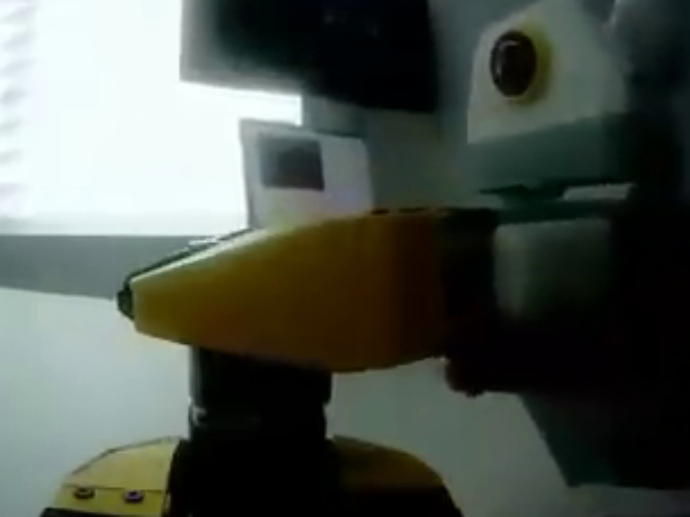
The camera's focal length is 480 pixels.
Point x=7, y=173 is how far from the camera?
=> 55.5 inches
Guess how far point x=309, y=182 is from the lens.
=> 40.2 inches
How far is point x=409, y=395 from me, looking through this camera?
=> 15.7 inches
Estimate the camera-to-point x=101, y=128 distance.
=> 52.1 inches
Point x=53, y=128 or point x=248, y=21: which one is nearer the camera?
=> Point x=248, y=21
